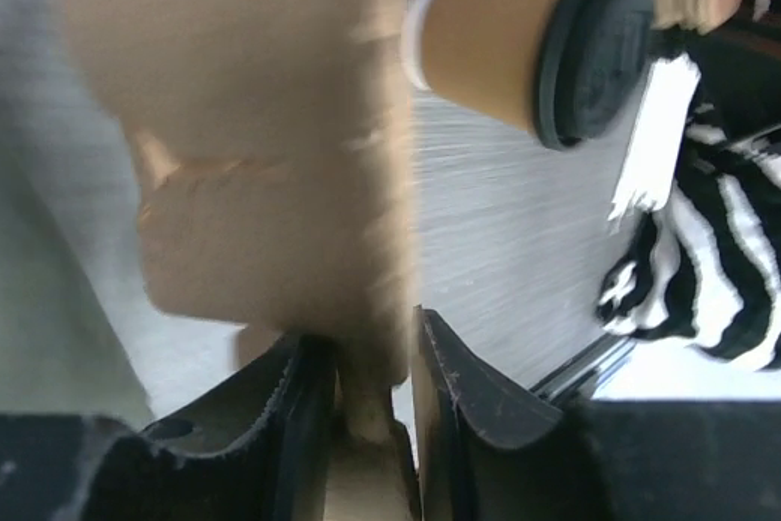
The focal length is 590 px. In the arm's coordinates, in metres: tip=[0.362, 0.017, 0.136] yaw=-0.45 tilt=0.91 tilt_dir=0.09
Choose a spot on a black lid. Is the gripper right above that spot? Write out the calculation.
Black lid: at (595, 54)
Where the gripper would land: (130, 192)
Offset right in the image ≈ 0.161 m
Offset up in the image ≈ 0.044 m
Image right, in the arm's axes = (cos(yaw), sin(yaw)) = (cos(-0.45), sin(-0.45)) = (0.900, -0.435)
Image up, in the arm's axes = (-sin(yaw), cos(yaw)) = (0.435, 0.900)
Move = offset right * image right + offset up * image up = 0.161 * (0.900, -0.435) + 0.044 * (0.435, 0.900) = (0.164, -0.030) m
New position = tip + move = (0.362, 0.017) + (0.164, -0.030) = (0.526, -0.013) m
Distance to move = sqrt(0.164^2 + (-0.030)^2) = 0.167 m
Lined up (within 0.02 m)? 0.167 >= 0.02, so no
